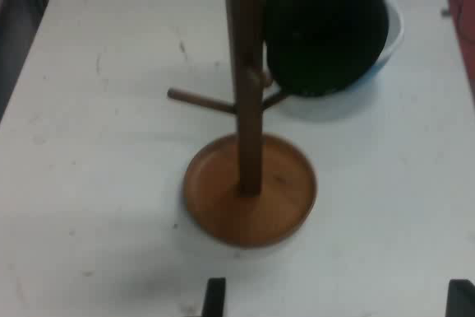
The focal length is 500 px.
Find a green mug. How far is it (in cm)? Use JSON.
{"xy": [324, 45], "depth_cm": 37.1}
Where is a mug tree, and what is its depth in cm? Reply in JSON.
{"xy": [249, 177], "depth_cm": 52.6}
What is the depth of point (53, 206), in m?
0.56
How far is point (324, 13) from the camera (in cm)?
35.7
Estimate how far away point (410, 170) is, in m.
0.57
